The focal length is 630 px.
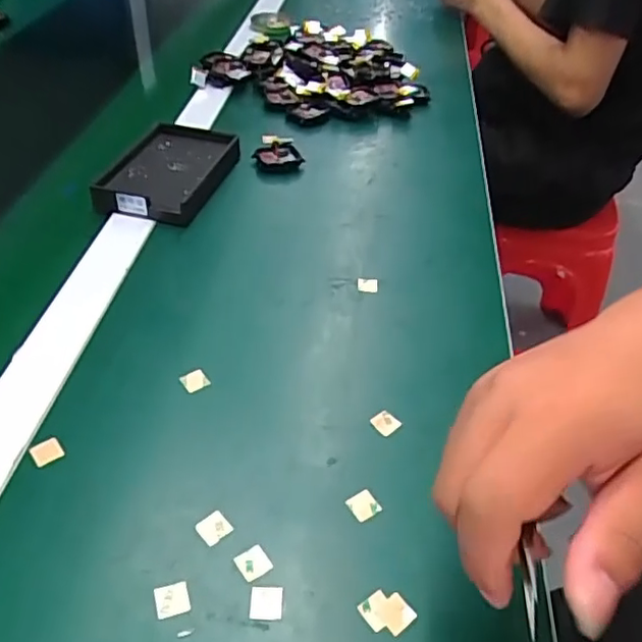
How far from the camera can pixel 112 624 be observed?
298 mm

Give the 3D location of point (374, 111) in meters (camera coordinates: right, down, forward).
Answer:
(0.062, -0.245, 0.731)

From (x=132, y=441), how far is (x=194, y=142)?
35.3 cm

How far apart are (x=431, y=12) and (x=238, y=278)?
30.11 inches

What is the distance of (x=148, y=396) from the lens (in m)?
0.401

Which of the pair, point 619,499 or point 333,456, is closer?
point 619,499

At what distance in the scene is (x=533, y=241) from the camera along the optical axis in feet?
3.867

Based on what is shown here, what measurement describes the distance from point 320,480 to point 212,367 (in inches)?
4.34

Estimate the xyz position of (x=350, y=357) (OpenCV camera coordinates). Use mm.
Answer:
(20, 26, 441)

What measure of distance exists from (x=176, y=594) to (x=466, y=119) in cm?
59.9

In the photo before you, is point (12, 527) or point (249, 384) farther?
point (249, 384)

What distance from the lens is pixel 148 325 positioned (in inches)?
17.47

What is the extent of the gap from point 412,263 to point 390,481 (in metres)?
0.222

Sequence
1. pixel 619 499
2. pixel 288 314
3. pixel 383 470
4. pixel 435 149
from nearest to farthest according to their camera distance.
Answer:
pixel 619 499 → pixel 383 470 → pixel 288 314 → pixel 435 149

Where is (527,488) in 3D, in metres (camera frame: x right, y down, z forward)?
(0.069, 0.056, 0.210)

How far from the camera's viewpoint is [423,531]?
34.4cm

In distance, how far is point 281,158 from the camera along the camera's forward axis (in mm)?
626

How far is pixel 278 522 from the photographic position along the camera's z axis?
13.56 inches

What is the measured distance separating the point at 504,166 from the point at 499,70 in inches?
6.12

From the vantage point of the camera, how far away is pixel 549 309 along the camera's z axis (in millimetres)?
1587

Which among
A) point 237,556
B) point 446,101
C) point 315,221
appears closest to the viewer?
point 237,556

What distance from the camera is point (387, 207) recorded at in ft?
1.923
